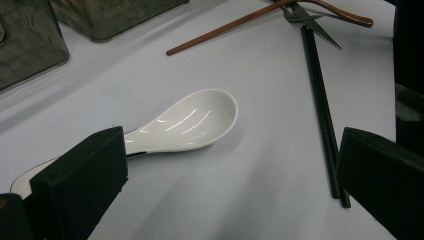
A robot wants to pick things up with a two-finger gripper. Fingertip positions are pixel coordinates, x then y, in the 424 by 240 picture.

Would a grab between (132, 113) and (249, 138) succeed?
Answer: Yes

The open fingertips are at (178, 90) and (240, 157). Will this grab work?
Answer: Yes

